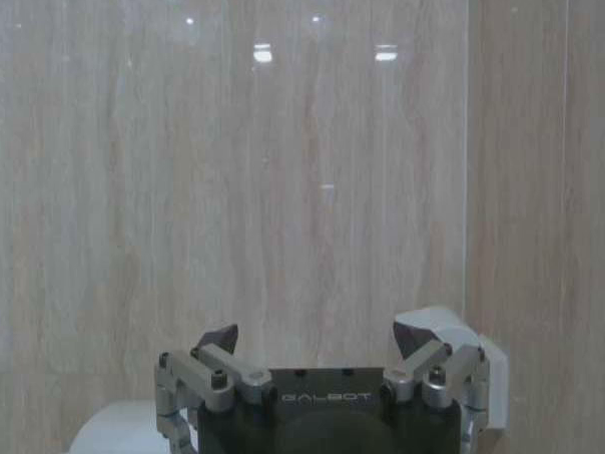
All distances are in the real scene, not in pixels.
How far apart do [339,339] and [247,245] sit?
21.6cm

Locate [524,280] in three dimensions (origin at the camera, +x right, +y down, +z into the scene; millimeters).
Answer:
(300, 54, 431)

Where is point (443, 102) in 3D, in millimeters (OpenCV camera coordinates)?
(255, -169, 585)

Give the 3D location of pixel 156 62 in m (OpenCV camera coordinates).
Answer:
(-0.285, -0.240, 0.635)

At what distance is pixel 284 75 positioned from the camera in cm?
61.1

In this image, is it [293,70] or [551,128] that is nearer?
[551,128]

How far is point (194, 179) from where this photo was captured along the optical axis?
624mm

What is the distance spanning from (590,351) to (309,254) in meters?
0.402

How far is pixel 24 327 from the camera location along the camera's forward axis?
2.135 ft

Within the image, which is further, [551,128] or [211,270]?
[211,270]

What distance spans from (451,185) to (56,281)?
2.553ft

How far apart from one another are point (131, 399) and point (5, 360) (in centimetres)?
27.5

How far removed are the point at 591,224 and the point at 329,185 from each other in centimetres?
37.4

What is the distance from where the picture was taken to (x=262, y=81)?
2.017 ft

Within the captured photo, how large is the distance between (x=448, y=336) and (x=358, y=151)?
0.926ft

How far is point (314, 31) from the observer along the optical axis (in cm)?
60.8

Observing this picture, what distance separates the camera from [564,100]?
366mm

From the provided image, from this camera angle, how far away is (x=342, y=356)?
1.967 ft

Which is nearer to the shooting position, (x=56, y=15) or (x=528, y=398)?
(x=528, y=398)

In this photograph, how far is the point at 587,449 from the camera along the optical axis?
0.333 metres

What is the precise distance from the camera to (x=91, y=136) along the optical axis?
25.34 inches
